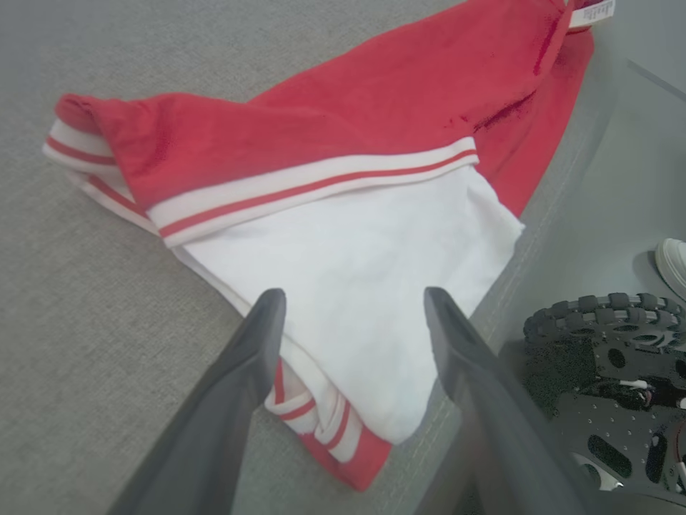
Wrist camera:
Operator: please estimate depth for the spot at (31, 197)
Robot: Approximately 15.3 cm
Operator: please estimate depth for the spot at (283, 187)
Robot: Approximately 15.9 cm
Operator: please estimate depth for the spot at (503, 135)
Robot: Approximately 21.6 cm
